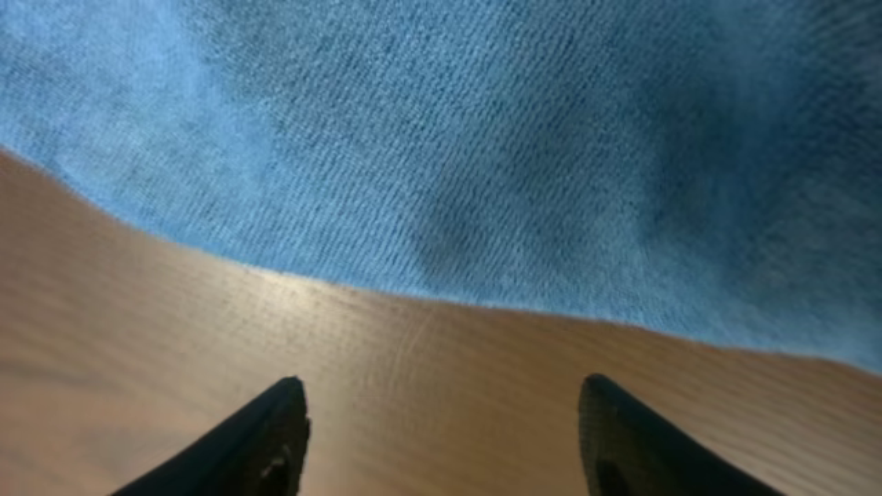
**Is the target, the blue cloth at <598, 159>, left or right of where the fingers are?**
Right

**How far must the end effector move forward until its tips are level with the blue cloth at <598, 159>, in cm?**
About 4.3 centimetres

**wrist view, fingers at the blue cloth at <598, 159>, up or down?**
Up

